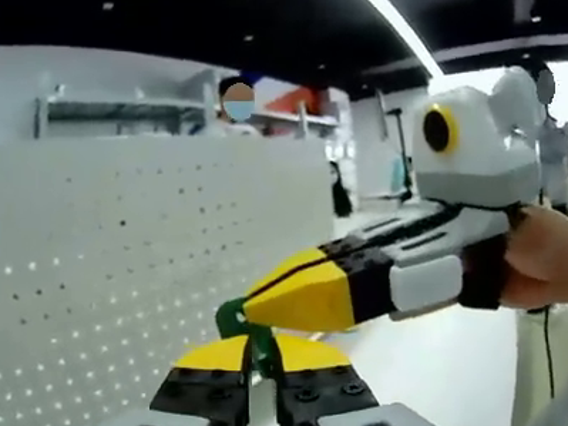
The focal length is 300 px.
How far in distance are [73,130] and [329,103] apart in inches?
157.76

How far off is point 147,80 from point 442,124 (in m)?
3.20

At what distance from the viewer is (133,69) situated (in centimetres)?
252.3

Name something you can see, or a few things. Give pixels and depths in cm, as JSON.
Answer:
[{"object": "small green hook", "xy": [242, 318], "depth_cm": 13.3}]

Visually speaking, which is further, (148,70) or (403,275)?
(148,70)

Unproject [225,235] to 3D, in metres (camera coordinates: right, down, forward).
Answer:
(-0.074, 0.030, 0.382)

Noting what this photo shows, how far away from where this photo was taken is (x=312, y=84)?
4.73m

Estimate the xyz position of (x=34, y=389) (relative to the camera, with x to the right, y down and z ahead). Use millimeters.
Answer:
(-242, 186, 186)

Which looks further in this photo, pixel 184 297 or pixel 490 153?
pixel 184 297

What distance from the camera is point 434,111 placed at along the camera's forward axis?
0.466 feet

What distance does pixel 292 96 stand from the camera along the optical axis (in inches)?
176.84

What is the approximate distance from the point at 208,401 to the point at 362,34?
13.593 ft

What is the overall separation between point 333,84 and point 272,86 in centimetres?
134.2

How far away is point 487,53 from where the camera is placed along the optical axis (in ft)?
12.35

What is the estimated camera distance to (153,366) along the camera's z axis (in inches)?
11.65

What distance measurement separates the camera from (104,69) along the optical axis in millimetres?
2289

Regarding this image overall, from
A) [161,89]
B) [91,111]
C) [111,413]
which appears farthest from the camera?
[161,89]

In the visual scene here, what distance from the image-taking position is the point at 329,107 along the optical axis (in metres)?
4.90
